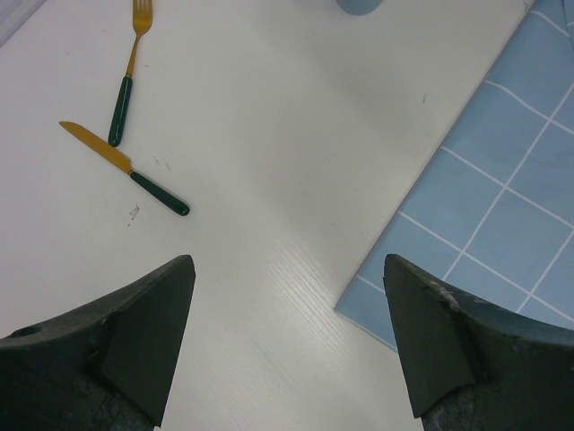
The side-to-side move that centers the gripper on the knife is 208 mm left.
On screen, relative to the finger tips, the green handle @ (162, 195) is higher.
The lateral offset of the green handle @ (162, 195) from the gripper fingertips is 146 mm left.
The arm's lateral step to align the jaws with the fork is 199 mm left.
